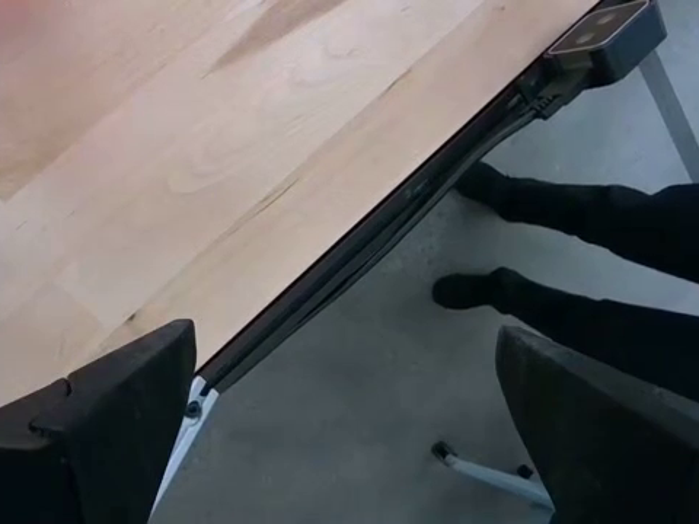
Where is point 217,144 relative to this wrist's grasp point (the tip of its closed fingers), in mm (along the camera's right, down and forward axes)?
(-77, -87, 155)

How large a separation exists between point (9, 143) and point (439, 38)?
0.25m

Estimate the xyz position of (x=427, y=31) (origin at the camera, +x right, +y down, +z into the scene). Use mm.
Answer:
(47, -142, 295)

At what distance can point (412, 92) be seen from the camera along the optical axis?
300 mm

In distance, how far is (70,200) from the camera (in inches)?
9.56

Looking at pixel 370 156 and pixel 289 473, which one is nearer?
pixel 370 156

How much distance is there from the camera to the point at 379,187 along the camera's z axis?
0.30 m

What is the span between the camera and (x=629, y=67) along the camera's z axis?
0.29 m

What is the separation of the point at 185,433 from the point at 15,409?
237mm

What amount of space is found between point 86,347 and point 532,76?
12.97 inches

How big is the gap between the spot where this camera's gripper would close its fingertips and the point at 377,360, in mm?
1224

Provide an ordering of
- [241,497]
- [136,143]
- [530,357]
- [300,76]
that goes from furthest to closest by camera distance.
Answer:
1. [241,497]
2. [300,76]
3. [136,143]
4. [530,357]

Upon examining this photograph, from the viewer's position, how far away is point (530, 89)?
0.32 m

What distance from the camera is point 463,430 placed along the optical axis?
1462 millimetres

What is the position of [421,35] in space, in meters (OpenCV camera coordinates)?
(0.044, -0.139, 0.295)

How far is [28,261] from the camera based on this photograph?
241 millimetres

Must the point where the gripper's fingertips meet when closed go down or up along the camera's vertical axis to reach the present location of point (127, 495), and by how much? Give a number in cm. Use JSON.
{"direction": "down", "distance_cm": 1.7}

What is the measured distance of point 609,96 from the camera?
1.41m

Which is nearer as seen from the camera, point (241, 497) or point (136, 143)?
point (136, 143)

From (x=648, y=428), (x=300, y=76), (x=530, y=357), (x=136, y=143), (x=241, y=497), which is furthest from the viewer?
(x=241, y=497)

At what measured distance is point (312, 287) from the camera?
11.89 inches

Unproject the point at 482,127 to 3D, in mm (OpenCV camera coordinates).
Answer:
(88, -90, 324)

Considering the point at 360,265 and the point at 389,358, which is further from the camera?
the point at 389,358

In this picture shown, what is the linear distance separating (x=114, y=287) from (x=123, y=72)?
0.12m

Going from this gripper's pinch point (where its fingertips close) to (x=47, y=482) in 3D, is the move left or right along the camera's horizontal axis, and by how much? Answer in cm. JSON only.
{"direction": "left", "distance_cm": 3.6}

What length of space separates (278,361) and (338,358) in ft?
0.54

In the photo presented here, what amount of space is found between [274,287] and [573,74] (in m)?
0.22
